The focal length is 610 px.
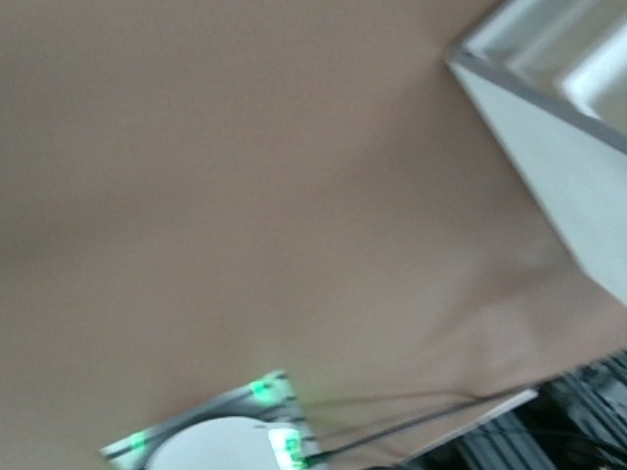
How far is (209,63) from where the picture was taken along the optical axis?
18.66 inches

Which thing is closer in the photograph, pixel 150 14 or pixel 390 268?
pixel 150 14

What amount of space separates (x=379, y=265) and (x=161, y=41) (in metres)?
0.29

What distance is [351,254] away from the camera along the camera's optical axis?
1.975ft

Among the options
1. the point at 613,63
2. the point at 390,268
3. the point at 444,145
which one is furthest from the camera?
the point at 390,268

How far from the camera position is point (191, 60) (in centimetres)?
47.0

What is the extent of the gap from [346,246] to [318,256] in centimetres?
2.9

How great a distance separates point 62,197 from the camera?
19.30 inches

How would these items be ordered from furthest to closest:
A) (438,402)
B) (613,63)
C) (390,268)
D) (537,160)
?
(438,402) > (390,268) > (537,160) > (613,63)

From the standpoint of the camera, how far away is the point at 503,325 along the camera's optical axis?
729 millimetres

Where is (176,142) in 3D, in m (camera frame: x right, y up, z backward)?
(-0.105, 0.071, -0.496)

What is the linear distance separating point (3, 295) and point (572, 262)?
59.3 cm

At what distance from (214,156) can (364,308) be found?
0.23 m

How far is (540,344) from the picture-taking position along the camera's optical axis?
773mm

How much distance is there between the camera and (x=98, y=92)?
0.46 meters

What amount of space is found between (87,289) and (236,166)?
0.532ft

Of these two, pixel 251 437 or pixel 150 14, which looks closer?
pixel 150 14

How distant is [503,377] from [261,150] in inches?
18.51

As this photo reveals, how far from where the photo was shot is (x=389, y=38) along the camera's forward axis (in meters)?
0.51

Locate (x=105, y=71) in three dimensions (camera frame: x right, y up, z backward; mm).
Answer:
(-145, 114, -455)

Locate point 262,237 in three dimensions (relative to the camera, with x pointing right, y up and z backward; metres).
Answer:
(-0.044, -0.003, -0.562)

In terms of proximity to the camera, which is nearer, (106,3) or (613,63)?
(613,63)

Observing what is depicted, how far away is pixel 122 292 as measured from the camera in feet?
1.79
